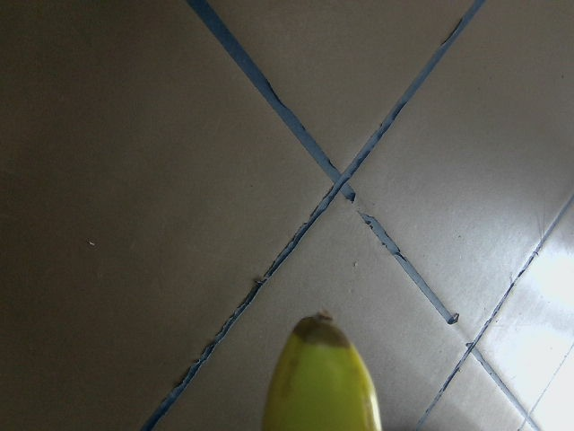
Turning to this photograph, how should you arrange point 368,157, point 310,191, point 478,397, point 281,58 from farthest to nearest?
point 478,397, point 368,157, point 310,191, point 281,58

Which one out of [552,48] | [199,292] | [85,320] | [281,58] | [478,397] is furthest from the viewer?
[478,397]

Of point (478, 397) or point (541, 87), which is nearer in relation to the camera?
point (541, 87)

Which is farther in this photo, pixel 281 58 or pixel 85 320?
pixel 281 58

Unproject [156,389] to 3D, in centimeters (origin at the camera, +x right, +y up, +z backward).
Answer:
(-10.0, -13.1, -32.0)

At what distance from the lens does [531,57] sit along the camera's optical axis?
0.471m

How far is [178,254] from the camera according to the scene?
29.7 centimetres

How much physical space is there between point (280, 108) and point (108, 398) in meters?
0.244

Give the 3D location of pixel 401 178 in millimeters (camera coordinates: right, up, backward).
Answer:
(111, 39, -406)

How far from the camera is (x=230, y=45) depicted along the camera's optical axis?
0.894 ft

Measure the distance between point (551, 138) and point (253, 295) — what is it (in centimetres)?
46.4

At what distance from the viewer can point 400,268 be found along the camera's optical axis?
1.474 feet

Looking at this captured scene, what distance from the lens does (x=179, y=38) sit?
25.4cm

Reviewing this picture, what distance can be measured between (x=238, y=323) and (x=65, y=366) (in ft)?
0.419

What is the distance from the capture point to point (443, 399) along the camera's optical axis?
60.1 centimetres

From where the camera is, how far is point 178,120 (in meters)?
0.268

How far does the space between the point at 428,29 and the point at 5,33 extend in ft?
1.046

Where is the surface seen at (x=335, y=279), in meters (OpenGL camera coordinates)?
(0.046, -0.059, -0.398)

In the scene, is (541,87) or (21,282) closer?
(21,282)

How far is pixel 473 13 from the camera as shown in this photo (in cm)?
39.5

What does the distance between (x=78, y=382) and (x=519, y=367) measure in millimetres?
732

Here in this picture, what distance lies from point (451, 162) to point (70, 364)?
1.289ft

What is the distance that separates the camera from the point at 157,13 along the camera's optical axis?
243mm
